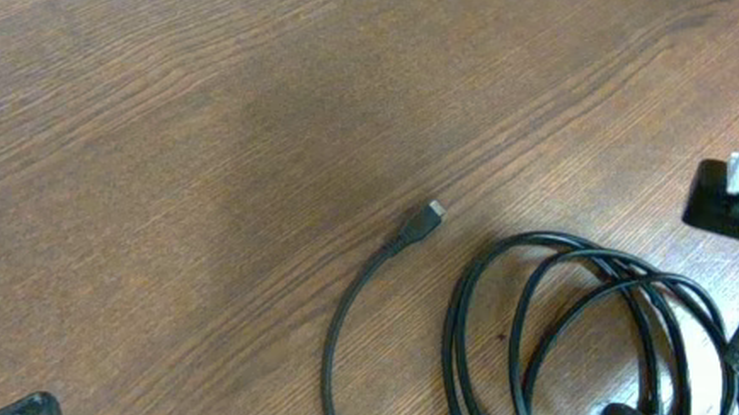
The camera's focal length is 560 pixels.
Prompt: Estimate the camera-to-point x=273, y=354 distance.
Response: 0.293 metres

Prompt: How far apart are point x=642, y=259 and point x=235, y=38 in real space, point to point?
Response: 0.307 metres

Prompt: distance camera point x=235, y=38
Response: 0.371 metres

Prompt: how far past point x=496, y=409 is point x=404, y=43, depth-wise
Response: 0.093 metres

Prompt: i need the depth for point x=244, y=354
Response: 0.290 metres

